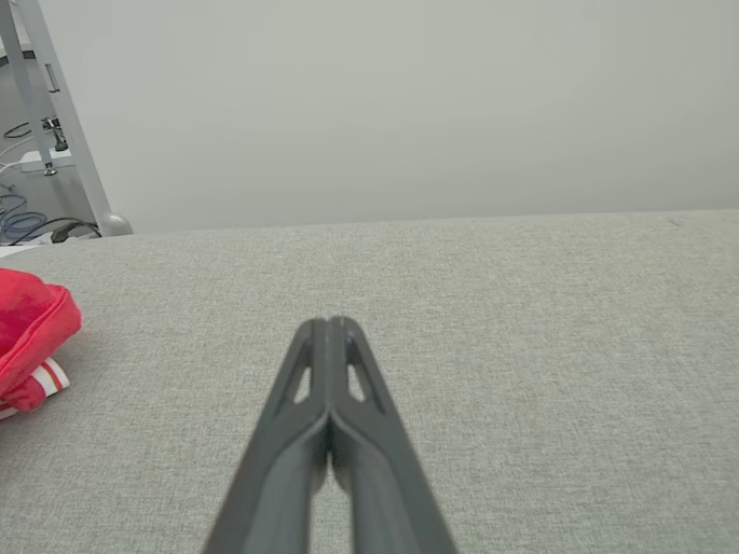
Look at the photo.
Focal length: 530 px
In this image, point (524, 121) is behind point (231, 403) by roughly 36.4 cm.
Along the camera's viewing axis, point (40, 406) is 28.7 cm out.
Looking at point (331, 188) and point (501, 437), the one further back is point (331, 188).
The distance from point (642, 116) to point (40, 406) is 67.3 cm.
The real-world distance between point (3, 428) and point (331, 188) is approximately 50.8 cm.
The distance from point (231, 403) to point (524, 121) is 51.5 cm.
In the depth comparison of point (3, 428) and point (642, 116), the closer one is point (3, 428).
